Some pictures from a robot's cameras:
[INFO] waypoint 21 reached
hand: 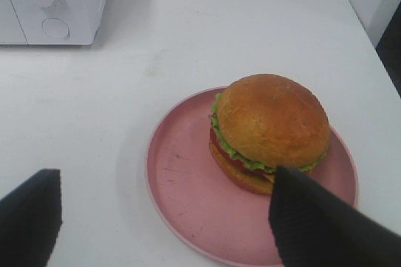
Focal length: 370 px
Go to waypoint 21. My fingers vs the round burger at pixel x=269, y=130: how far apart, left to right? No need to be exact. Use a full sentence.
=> Seen from the wrist camera, the round burger at pixel x=269, y=130 is offset from the fingertips by 0.10 m to the right.
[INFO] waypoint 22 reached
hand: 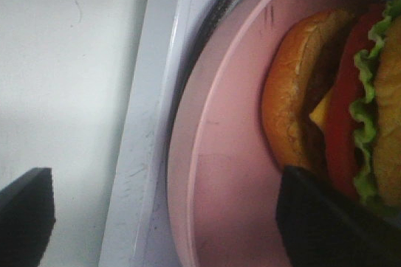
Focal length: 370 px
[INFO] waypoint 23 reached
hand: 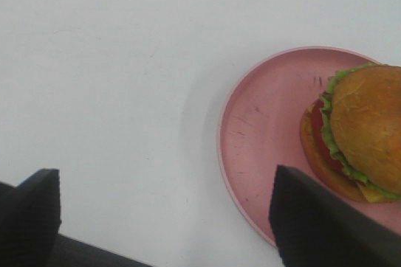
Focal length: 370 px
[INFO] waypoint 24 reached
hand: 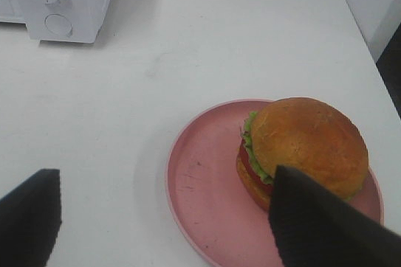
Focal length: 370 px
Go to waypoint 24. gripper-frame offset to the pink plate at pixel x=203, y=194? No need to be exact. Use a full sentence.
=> For the jaws to reach the pink plate at pixel x=203, y=194, they need to travel 0.04 m to the right, 0.16 m down and 0.22 m forward.
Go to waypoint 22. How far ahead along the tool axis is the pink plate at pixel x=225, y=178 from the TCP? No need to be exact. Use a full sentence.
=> The approach-axis offset between the TCP and the pink plate at pixel x=225, y=178 is 0.07 m.
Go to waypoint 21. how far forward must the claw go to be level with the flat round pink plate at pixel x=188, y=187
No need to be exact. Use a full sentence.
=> The approach depth from the fingertips to the flat round pink plate at pixel x=188, y=187 is about 0.23 m.
